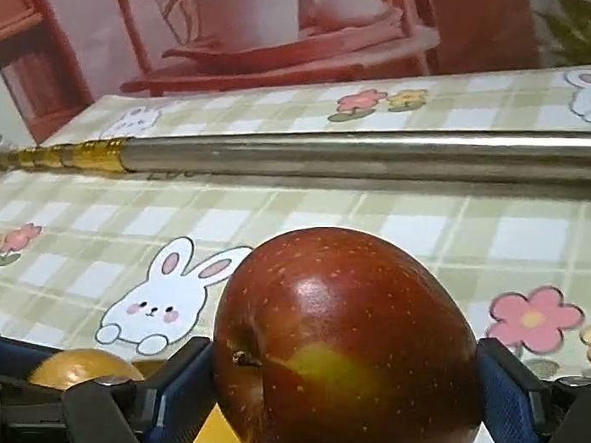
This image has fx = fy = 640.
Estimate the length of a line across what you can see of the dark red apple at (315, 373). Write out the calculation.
Physical size ≈ 5.2 cm
Endpoints: (216, 383), (475, 357)
Apparent size = √((475 - 216)² + (383 - 357)²) = 260 px
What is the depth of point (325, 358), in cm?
10.9
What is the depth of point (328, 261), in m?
0.121
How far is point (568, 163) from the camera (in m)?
0.330
